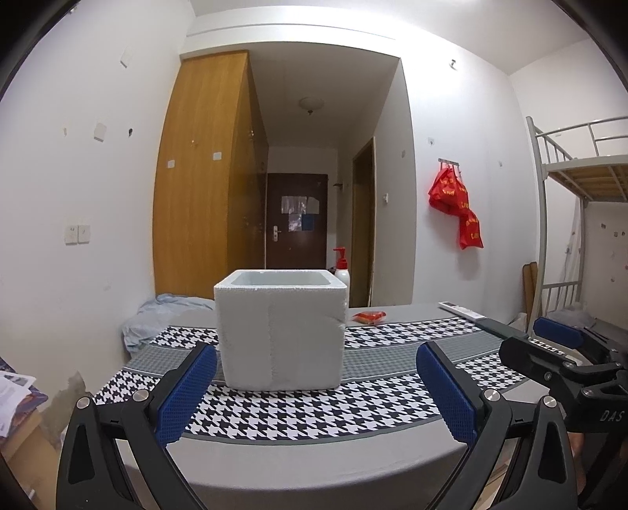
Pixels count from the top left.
The front-to-back separation from the surface at (336,107) back to the surface at (344,134) is 0.82 meters.
The front-to-back separation from the surface at (352,431) back to the surface at (338,228) is 3.65 meters.
The front-to-back separation from the surface at (188,275) back to the surface at (347,167) is 1.74 meters.
In the real scene, the surface at (352,431) and the surface at (501,354) are separated by 0.21 meters, point to point.
The camera's distance to the surface at (501,354) comes out to 0.11 meters.
